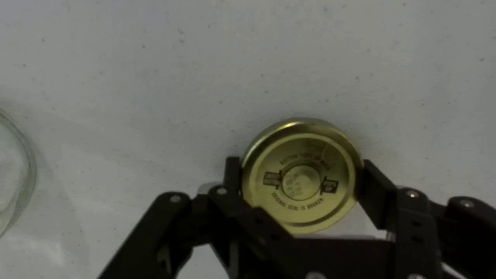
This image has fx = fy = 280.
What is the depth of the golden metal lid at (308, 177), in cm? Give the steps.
Physical size ≈ 6.3 cm
Opposite edges: (255, 139), (351, 208)
Size in pixels = √((351 - 255)² + (208 - 139)²) = 118 px
Depth = focal length · physical size / size in pixels = 280 · 6.3 / 118 = 14.9 cm
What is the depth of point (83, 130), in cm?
15.8
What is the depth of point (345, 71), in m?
0.152
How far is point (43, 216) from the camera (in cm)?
17.7
